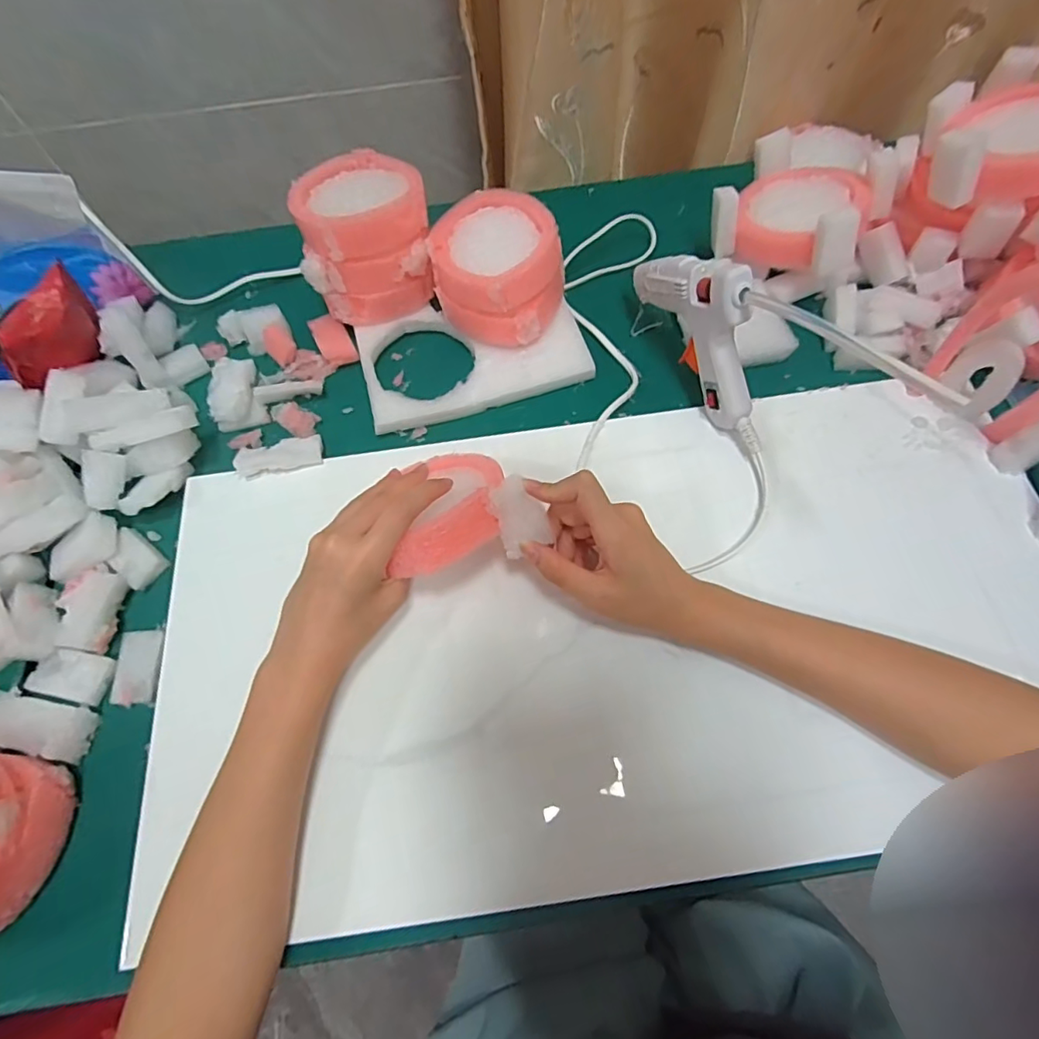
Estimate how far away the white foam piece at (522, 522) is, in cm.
32.5
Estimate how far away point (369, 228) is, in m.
0.399
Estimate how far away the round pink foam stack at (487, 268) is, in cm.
43.8
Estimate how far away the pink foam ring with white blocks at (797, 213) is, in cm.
44.2
